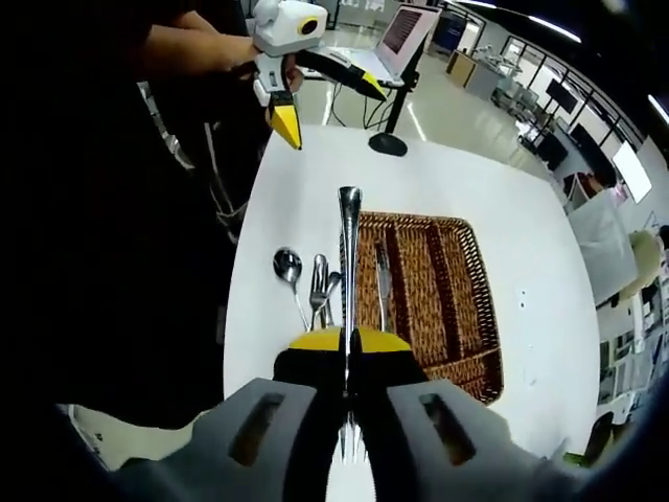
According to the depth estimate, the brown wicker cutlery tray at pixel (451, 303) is 31.8 centimetres from the camera.
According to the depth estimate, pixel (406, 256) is 38.2 centimetres from the camera.
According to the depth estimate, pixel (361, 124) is 203.5 centimetres from the camera.
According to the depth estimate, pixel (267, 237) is 36.4 centimetres from the camera.
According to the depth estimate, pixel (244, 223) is 37.2 centimetres from the camera.
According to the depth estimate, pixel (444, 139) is 221.1 centimetres from the camera.
